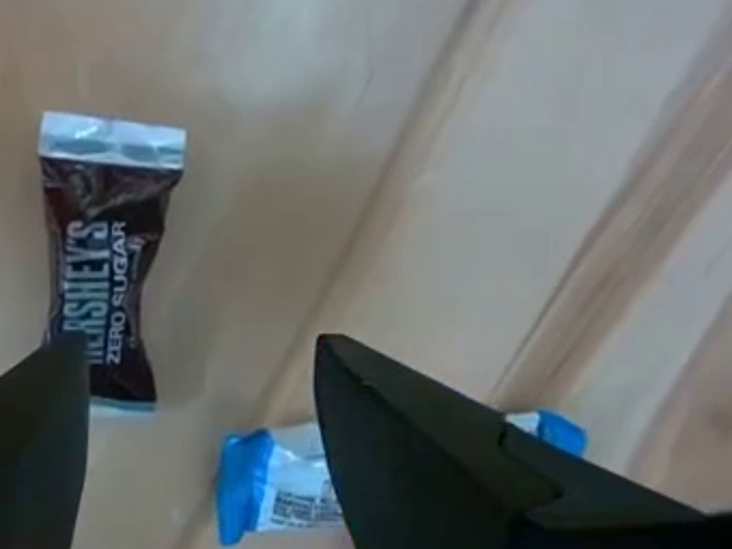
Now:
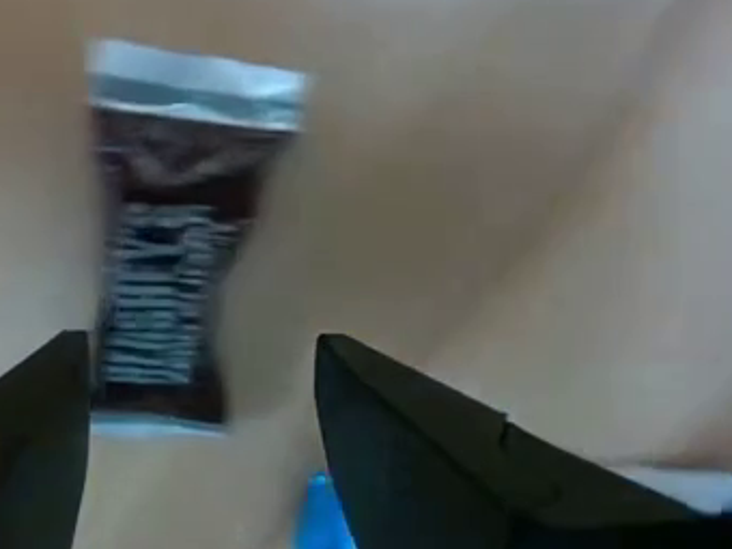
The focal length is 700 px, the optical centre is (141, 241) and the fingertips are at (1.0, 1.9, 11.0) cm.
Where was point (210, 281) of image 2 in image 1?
[130, 280]
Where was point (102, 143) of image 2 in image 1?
[50, 181]
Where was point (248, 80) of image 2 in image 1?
[149, 135]
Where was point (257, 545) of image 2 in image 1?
[191, 516]
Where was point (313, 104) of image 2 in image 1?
[193, 154]
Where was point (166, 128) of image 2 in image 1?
[94, 169]
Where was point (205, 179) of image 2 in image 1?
[124, 205]
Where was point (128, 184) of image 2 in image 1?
[68, 210]
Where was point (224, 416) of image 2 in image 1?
[155, 396]
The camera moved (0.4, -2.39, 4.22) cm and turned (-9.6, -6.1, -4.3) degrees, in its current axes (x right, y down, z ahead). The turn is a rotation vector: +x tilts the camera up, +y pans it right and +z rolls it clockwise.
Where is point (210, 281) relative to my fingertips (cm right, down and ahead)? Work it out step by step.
Same point in image 1: (130, 280)
Lens distortion: small
With the camera's turn undone = (130, 280) rotated by (9.6, 6.1, 4.3) degrees = (206, 164)
Shift in y = 164 − 281 = -117 px
Pixels from centre = 164 − 241 = -77 px
Depth = (focal length × move down − pixels from centre × move ahead) ÷ shift = (700 × (-2.39) − (-77) × 4.22) ÷ (-117) = (-1673 − (-324.94)) ÷ (-117) = -1348.06 ÷ (-117) = 11.5 cm
Right of the camera = (x − centre x) × depth ÷ focal length = (210 − 141) × 11.5 ÷ 700 = 1.1 cm
Down from the camera = (y − centre y) × depth ÷ focal length = (281 − 241) × 11.5 ÷ 700 = 0.7 cm
From the fingertips = (right, down, depth) − fingertips = (1.1, 0.7, 11.5) − (1.0, 1.9, 11.0) = (0.1, -1.2, 0.5) cm
Between the fingers? maybe
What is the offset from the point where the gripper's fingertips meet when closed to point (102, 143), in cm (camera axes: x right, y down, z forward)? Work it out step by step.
Same point in image 1: (50, 181)
Lens distortion: small
With the camera's turn undone = (50, 181) rotated by (9.6, 6.1, 4.3) degrees = (133, 57)
Shift in y = 57 − 143 = -86 px
Pixels from centre = 57 − 241 = -184 px
Depth = (focal length × move down − pixels from centre × move ahead) ÷ shift = (700 × (-2.39) − (-184) × 4.22) ÷ (-86) = (-1673 − (-776.48)) ÷ (-86) = -896.52 ÷ (-86) = 10.4 cm
Right of the camera = (x − centre x) × depth ÷ focal length = (102 − 141) × 10.4 ÷ 700 = -0.6 cm
Down from the camera = (y − centre y) × depth ÷ focal length = (143 − 241) × 10.4 ÷ 700 = -1.5 cm
From the fingertips = (right, down, depth) − fingertips = (-0.6, -1.5, 10.4) − (1.0, 1.9, 11.0) = (-1.6, -3.4, -0.6) cm
Between the fingers? no
